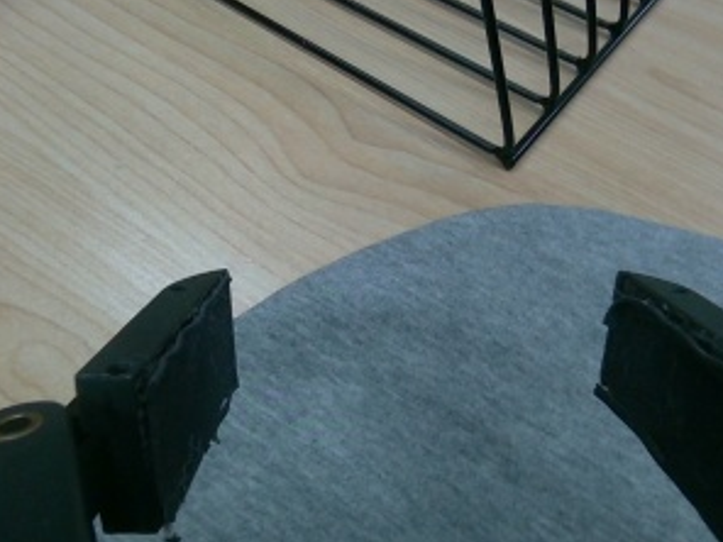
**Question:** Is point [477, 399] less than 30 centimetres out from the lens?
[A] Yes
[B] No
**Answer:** A

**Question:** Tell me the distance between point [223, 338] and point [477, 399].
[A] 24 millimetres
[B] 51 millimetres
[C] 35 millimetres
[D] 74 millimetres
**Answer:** D

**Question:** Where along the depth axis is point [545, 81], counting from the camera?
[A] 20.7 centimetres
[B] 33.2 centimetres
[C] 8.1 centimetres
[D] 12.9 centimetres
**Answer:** A

